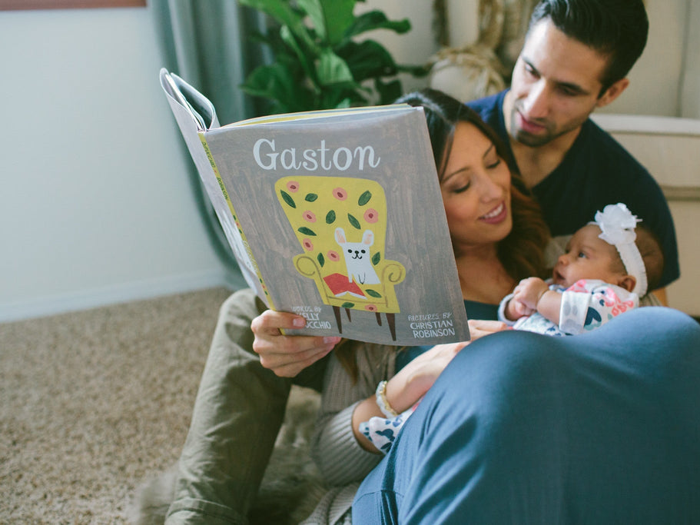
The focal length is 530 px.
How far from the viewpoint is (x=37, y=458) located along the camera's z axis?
1123 millimetres

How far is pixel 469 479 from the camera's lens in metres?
0.46

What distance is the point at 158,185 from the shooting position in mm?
1823

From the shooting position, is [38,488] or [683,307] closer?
[38,488]

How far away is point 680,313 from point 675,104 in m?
1.50

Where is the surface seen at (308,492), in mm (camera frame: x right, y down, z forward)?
(-73, 407, 941)

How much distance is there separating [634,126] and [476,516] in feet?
3.95

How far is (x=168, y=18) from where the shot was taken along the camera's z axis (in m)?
1.63

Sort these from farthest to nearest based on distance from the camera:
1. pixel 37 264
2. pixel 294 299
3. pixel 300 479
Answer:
1. pixel 37 264
2. pixel 300 479
3. pixel 294 299

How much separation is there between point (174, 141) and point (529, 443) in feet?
5.35

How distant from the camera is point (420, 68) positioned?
1697 mm

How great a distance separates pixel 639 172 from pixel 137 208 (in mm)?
1510

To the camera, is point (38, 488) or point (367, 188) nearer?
point (367, 188)

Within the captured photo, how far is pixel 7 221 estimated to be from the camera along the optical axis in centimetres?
169

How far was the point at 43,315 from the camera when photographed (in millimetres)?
1795

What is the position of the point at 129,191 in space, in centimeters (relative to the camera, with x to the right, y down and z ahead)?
(-74, -24, 179)

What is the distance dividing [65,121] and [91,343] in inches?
27.4

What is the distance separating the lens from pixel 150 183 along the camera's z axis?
1.81m

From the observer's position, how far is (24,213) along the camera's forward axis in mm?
1699

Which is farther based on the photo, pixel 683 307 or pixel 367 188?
pixel 683 307

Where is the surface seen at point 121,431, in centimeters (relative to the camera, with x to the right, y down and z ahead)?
(-51, 38, 119)

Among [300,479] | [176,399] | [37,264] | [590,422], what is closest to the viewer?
[590,422]

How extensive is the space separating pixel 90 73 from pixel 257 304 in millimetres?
1148
